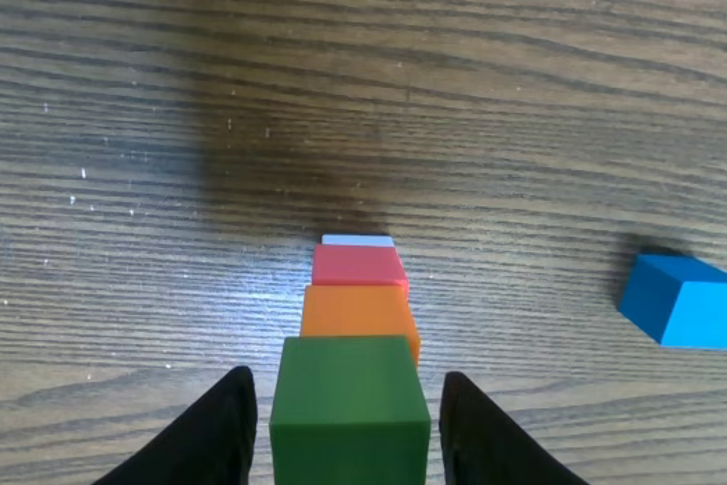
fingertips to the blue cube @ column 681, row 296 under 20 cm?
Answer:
yes
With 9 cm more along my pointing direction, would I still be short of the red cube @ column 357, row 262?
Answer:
no
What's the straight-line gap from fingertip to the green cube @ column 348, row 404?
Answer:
2.5 cm
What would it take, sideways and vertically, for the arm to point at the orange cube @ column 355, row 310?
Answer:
0.2 cm to the right; 1.3 cm up
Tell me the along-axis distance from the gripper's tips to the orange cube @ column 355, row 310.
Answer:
1.3 cm
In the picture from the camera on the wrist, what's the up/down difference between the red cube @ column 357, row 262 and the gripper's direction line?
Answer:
0.9 cm up
